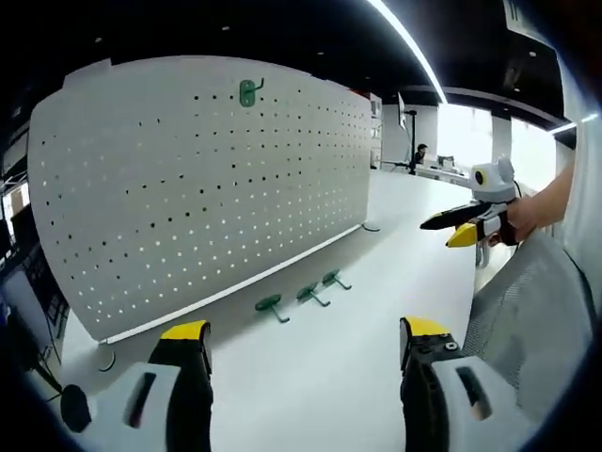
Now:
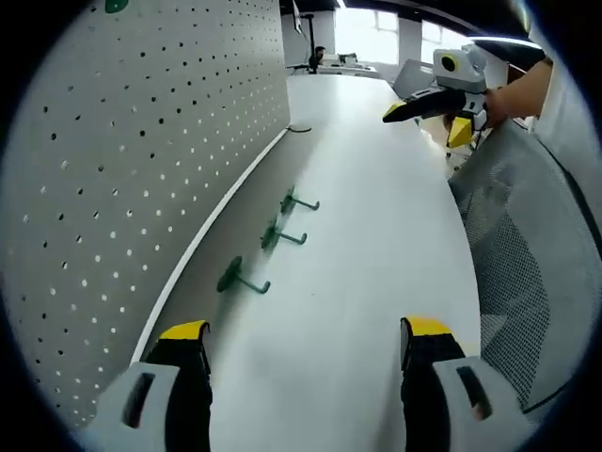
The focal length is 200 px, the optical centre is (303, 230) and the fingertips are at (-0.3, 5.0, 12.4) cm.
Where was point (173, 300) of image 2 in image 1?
[210, 306]
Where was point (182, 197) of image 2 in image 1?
[249, 250]
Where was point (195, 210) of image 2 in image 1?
[255, 263]
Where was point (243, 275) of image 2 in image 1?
[276, 308]
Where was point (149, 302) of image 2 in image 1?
[188, 301]
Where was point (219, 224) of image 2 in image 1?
[268, 280]
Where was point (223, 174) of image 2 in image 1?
[286, 247]
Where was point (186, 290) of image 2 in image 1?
[226, 304]
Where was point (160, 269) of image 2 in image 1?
[215, 283]
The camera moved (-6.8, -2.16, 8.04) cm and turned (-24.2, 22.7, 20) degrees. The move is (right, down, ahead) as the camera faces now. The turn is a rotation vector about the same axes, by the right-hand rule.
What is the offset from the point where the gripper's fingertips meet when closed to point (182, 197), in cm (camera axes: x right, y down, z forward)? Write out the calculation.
Match in image 1: (249, 250)
Lens distortion: too large to triangulate
Estimated depth ≈ 19.2 cm
Right of the camera ≈ -13.6 cm
Down from the camera ≈ -3.7 cm
From the fingertips = (right, down, depth) - fingertips = (-13.6, -3.7, 19.2) - (-0.3, 5.0, 12.4) = (-13.3, -8.7, 6.8) cm
Between the fingers? no
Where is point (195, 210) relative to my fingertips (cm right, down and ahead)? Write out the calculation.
Match in image 1: (255, 263)
Lens distortion: too large to triangulate
Estimated depth ≈ 21.9 cm
Right of the camera ≈ -13.3 cm
Down from the camera ≈ -2.4 cm
From the fingertips = (right, down, depth) - fingertips = (-13.3, -2.4, 21.9) - (-0.3, 5.0, 12.4) = (-13.0, -7.4, 9.5) cm
Between the fingers? no
